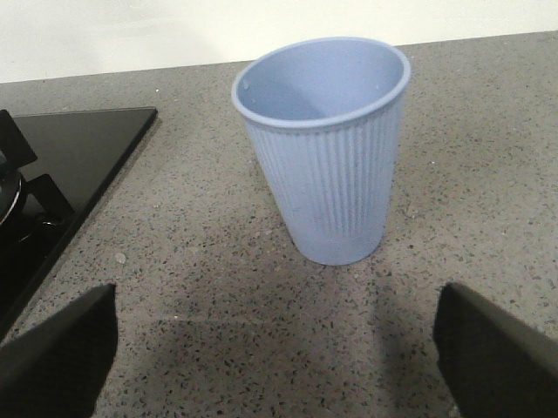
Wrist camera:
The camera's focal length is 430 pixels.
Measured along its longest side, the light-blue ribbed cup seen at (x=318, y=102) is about 112mm.
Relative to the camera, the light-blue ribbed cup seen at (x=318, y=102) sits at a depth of 243mm.
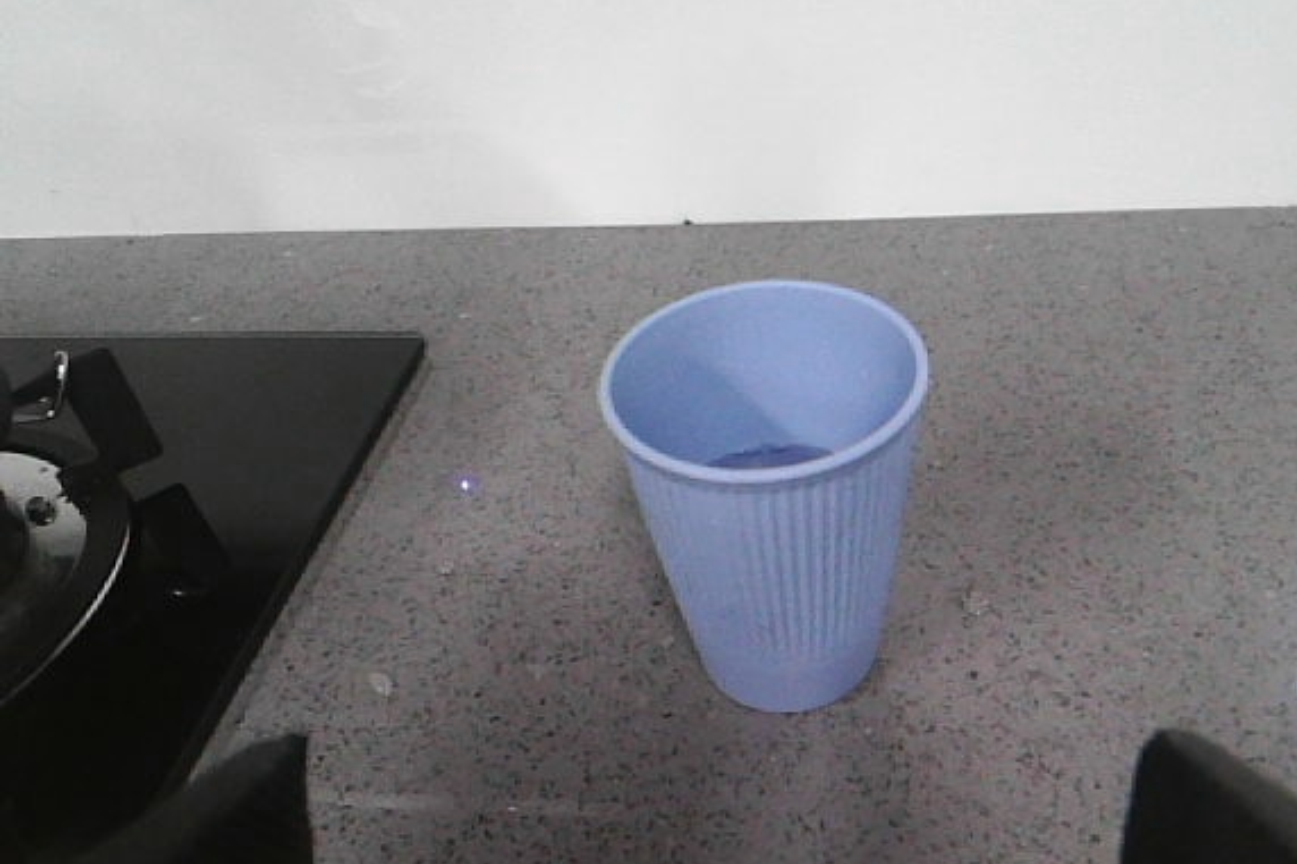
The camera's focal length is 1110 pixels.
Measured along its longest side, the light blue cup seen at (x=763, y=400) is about 115mm.
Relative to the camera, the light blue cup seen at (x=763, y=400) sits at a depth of 326mm.
